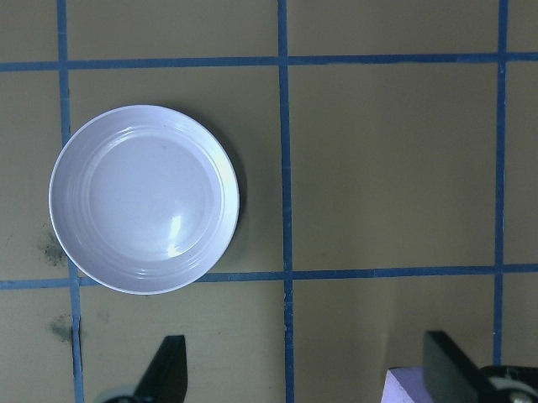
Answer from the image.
The brown tabletop at <387, 168> and the lavender plate at <144, 199>: distance?
About 10.7 inches.
Width across the lavender plate at <144, 199>, please.
Maybe 7.8 inches.
